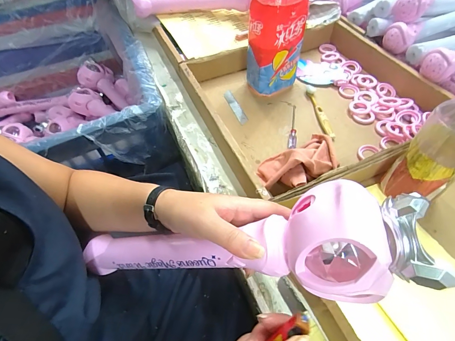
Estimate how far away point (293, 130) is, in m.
0.48
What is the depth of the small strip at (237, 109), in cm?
52.1
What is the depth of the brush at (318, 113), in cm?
50.1
